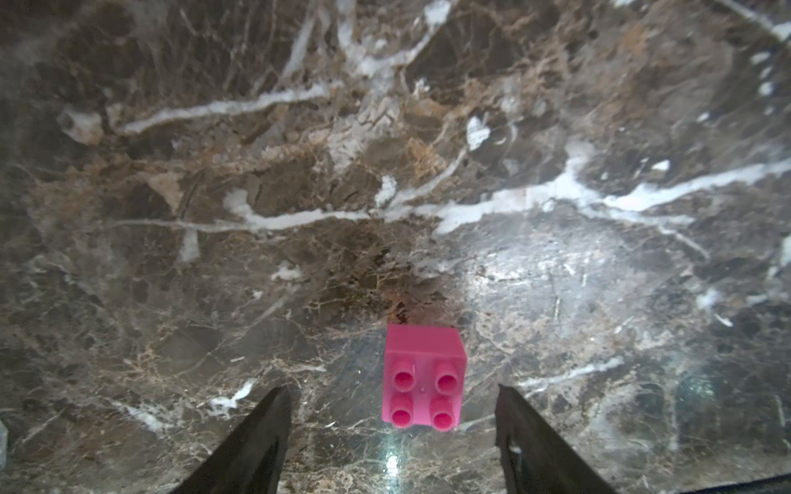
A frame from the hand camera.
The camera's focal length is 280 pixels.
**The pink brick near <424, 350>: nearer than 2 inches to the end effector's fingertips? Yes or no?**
Yes.

